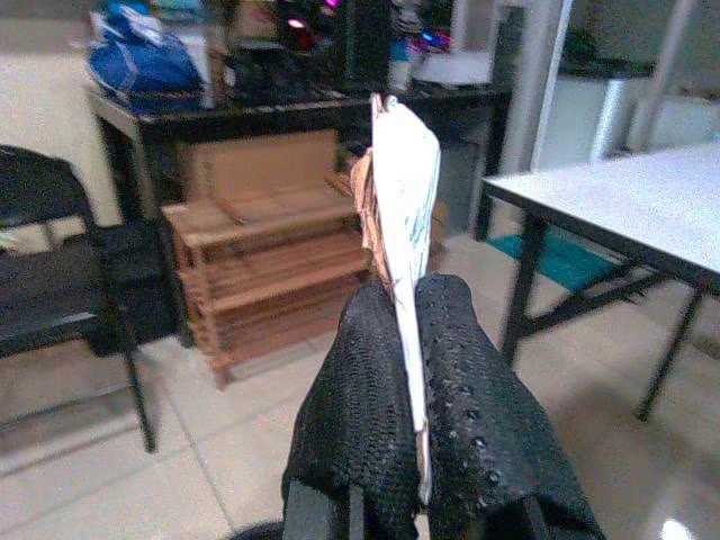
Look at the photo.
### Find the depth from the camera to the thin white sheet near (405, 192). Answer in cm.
9.2

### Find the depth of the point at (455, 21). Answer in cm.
147.1

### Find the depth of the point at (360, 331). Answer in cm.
7.4

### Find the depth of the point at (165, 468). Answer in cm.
99.1

